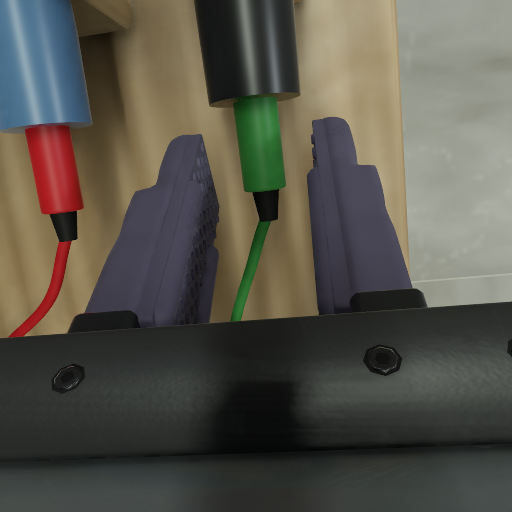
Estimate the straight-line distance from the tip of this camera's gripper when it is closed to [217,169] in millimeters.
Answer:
58

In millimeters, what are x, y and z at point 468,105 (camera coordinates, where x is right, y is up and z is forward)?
(436, 308, 973)

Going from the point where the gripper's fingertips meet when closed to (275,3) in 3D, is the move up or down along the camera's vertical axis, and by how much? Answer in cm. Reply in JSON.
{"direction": "up", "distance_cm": 4.2}

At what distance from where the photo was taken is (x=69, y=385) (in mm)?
65

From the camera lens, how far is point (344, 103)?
0.19 metres

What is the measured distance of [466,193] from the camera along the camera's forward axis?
1011 mm

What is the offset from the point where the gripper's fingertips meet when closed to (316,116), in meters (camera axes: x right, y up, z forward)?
(0.023, 0.029, 0.046)

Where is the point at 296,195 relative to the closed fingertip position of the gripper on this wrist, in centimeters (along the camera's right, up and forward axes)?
(1.5, -0.2, 5.4)

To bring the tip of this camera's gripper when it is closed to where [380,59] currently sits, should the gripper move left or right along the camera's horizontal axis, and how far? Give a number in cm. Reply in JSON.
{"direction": "right", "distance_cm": 4.8}

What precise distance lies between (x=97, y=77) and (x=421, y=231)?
939 millimetres

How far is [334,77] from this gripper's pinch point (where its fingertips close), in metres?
0.07

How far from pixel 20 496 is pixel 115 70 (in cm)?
18.4

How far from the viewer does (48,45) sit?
14.3cm

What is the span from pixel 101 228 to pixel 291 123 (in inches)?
3.83

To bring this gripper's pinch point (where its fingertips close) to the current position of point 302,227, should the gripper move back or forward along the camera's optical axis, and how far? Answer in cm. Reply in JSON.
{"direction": "forward", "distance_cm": 5.6}

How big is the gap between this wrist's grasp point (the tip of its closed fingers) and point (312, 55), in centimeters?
7.0

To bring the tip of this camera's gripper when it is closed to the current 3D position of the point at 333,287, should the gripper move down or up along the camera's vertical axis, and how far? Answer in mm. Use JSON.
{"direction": "down", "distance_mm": 34}

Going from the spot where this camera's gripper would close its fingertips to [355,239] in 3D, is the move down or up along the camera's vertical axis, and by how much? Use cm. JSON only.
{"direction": "down", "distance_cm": 2.5}

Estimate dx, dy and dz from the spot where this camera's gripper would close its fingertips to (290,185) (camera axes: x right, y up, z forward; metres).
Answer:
(0.013, 0.002, 0.053)

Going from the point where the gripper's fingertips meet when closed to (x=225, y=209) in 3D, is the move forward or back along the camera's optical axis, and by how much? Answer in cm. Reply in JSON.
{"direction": "forward", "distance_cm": 5.8}
